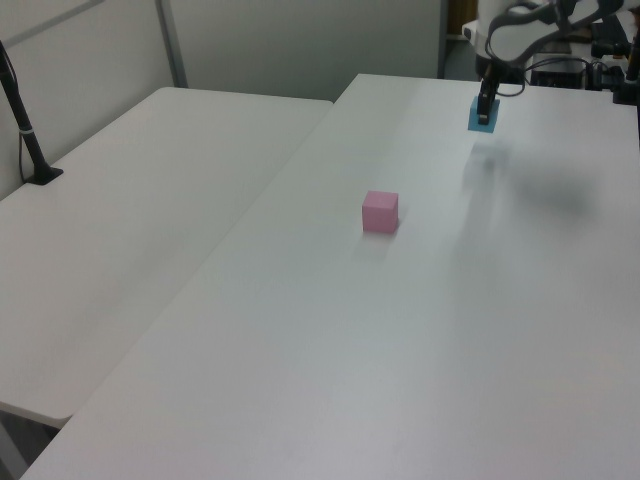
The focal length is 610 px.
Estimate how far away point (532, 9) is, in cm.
113.0
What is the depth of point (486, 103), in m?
1.35
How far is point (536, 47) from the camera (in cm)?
110.7
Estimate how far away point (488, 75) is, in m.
1.32
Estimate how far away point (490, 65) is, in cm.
131.1
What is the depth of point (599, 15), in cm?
100.9
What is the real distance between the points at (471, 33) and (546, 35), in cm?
25.6
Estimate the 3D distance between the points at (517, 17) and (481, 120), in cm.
33.0
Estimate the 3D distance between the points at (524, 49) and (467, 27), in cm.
24.4
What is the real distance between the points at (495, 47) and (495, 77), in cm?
18.4
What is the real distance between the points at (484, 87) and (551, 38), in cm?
27.3
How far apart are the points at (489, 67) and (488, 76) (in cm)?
2.2
